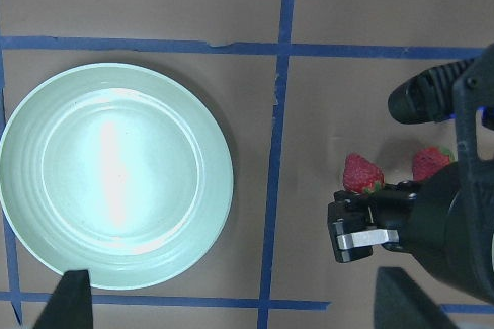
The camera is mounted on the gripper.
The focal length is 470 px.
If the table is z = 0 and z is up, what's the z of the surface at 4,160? 2 cm
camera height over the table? 40 cm
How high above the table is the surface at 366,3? 0 cm
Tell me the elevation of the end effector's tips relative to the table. 26 cm
